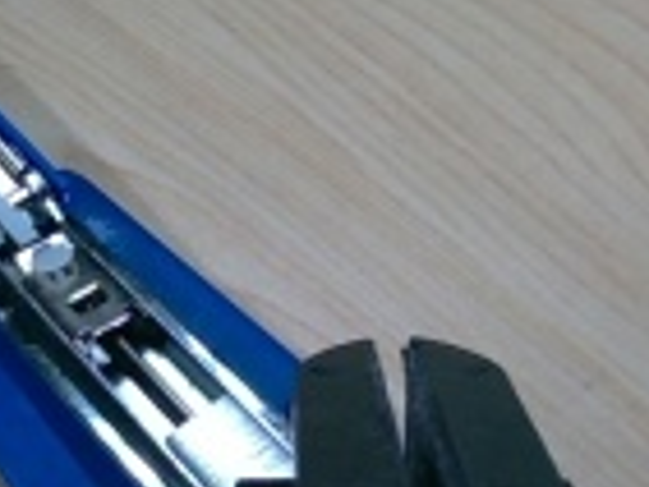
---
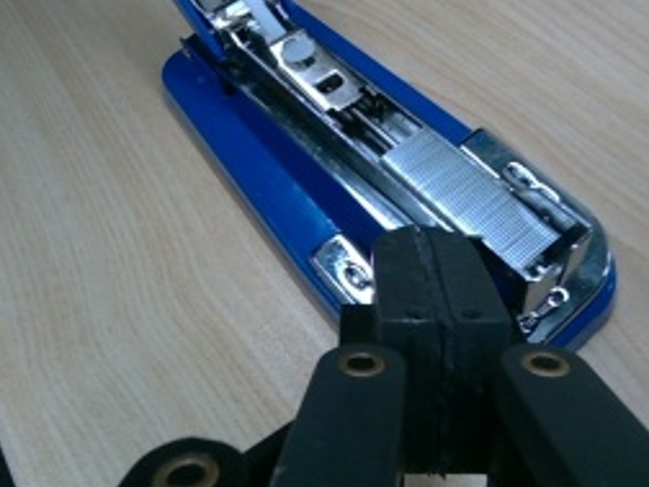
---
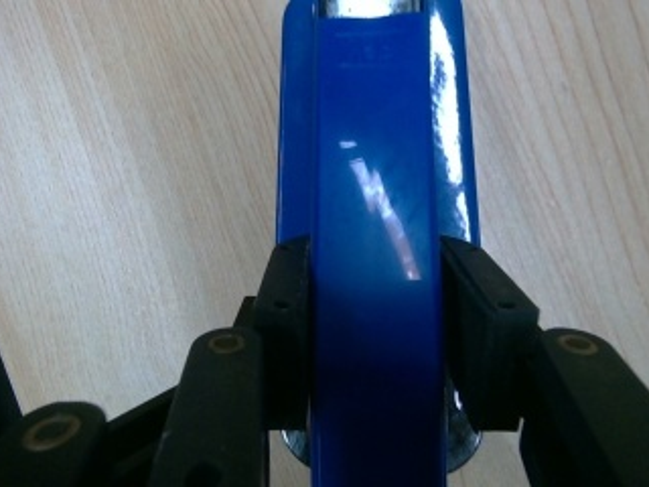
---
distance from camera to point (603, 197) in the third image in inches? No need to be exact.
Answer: Relative to the camera, point (603, 197) in the third image sits at a depth of 5 in.
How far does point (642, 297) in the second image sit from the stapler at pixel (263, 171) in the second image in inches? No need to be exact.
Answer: distance from the stapler at pixel (263, 171) in the second image to point (642, 297) in the second image is roughly 4 in
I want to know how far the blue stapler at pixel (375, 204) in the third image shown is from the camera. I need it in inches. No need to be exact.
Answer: The camera is separated from the blue stapler at pixel (375, 204) in the third image shown by 3 in.
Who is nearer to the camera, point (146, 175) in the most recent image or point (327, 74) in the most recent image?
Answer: Between point (146, 175) in the most recent image and point (327, 74) in the most recent image, the one more in the foreground is point (327, 74) in the most recent image.
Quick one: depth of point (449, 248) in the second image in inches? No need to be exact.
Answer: Point (449, 248) in the second image has a depth from the camera of 4 in.
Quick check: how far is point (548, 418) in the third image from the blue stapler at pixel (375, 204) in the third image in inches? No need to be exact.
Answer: The direct distance between point (548, 418) in the third image and the blue stapler at pixel (375, 204) in the third image works out to 2 in.
